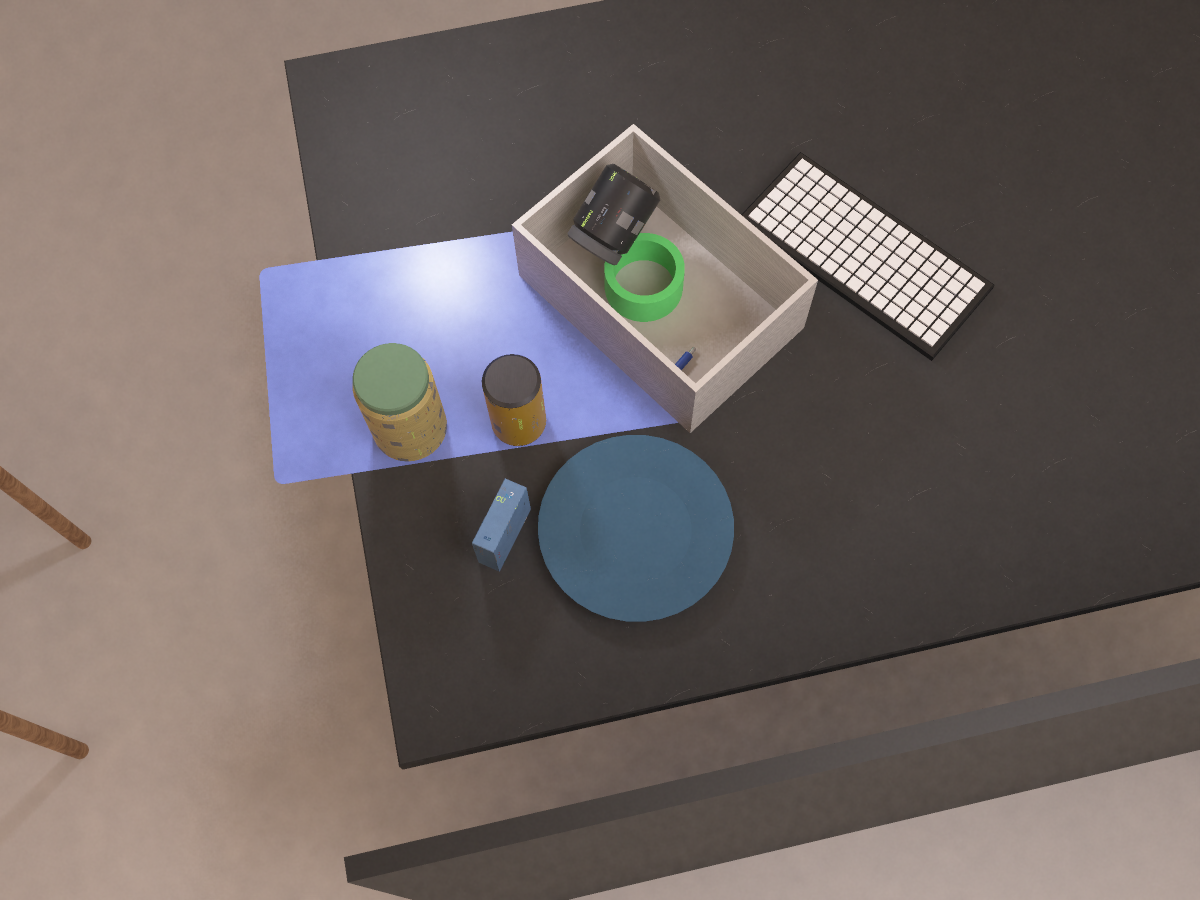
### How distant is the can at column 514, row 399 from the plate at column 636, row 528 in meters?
0.21

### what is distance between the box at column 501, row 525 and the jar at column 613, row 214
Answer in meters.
0.38

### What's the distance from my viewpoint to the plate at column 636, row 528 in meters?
1.48

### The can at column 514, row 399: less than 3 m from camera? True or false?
True

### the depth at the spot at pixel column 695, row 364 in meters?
1.56

